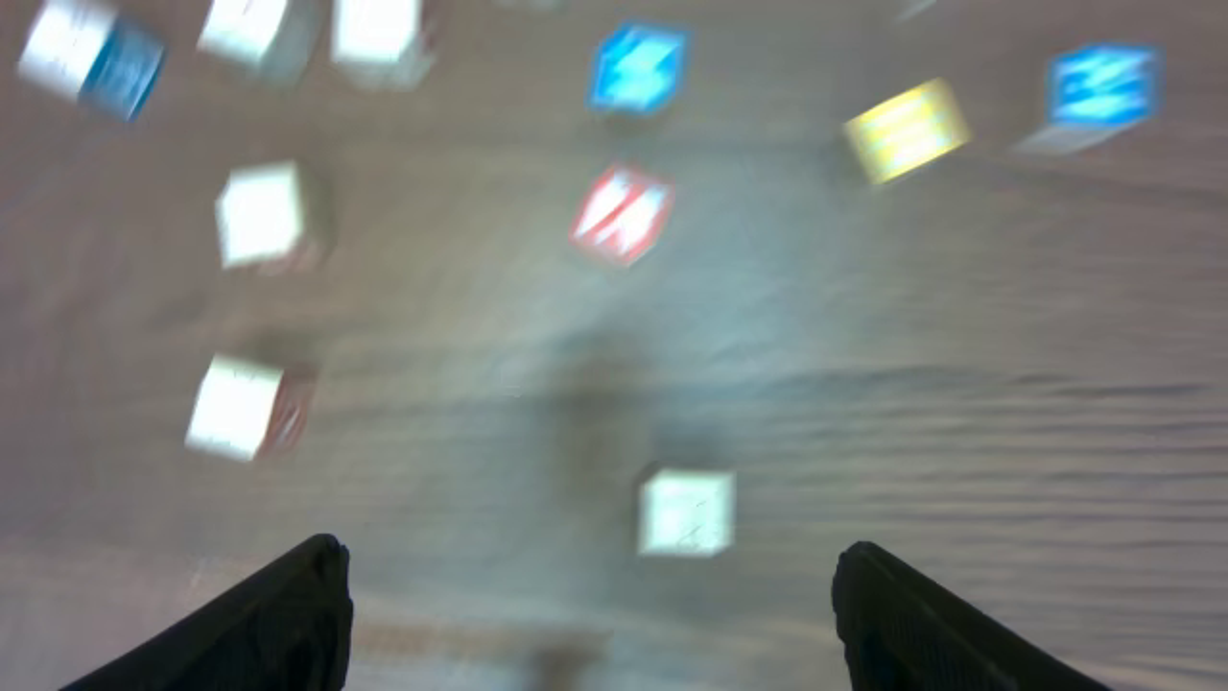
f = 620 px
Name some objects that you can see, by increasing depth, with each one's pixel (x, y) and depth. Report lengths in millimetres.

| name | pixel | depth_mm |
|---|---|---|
| white cube | [684, 513] | 245 |
| blue cube | [1100, 85] | 247 |
| yellow cube | [923, 123] | 247 |
| red striped cube | [624, 214] | 250 |
| white cube | [233, 413] | 251 |
| blue cube | [639, 68] | 251 |
| white cube | [269, 214] | 255 |
| white cube | [378, 43] | 258 |
| white cube | [66, 41] | 262 |
| blue cube | [79, 50] | 262 |

